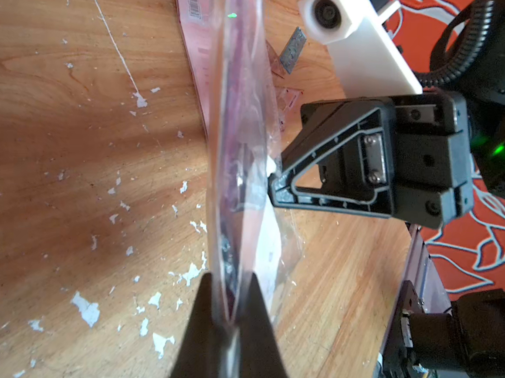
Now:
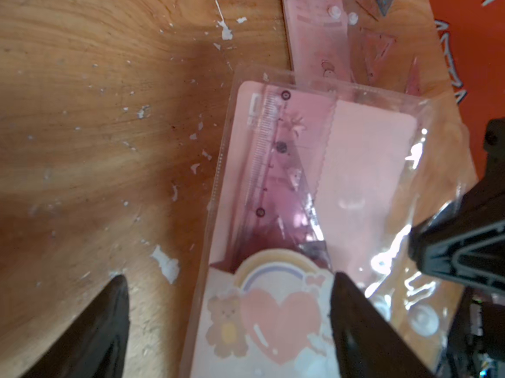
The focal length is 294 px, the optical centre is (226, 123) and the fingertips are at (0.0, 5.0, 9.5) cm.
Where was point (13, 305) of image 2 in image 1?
out of view
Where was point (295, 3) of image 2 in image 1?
[203, 71]
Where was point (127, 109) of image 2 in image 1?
[48, 174]
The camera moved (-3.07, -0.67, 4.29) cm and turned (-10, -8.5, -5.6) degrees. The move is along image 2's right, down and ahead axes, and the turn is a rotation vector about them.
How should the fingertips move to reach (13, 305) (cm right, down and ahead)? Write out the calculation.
Match in image 1: out of view, so can't triangulate
Estimated depth ~ 10.9 cm
Right of the camera ~ -8.0 cm
Down from the camera ~ 6.4 cm
From the fingertips = (right, down, depth) - fingertips = (-8.0, 6.4, 10.9) - (0.0, 5.0, 9.5) = (-8.0, 1.4, 1.4) cm
Is that point where the fingertips would close? no
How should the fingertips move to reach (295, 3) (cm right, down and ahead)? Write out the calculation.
Match in image 1: (203, 71)
Lens distortion: small
With the camera's turn undone = (203, 71) rotated by (10, 8.5, 5.6) degrees = (255, 16)
Shift in x = 255 - 295 = -40 px
Pixels from centre = 255 - 226 = 29 px
Depth = (focal length * move right - pixels from centre * move ahead) / shift = (294 * (-3.07) - 29 * 4.29) / (-40) = (-902.58 - 124.41) / (-40) = -1026.99 / (-40) = 25.7 cm
Right of the camera ~ 6.1 cm
Down from the camera ~ -9.9 cm
From the fingertips = (right, down, depth) - fingertips = (6.1, -9.9, 25.7) - (0.0, 5.0, 9.5) = (6.1, -14.9, 16.2) cm
Is that point where the fingertips would close? no
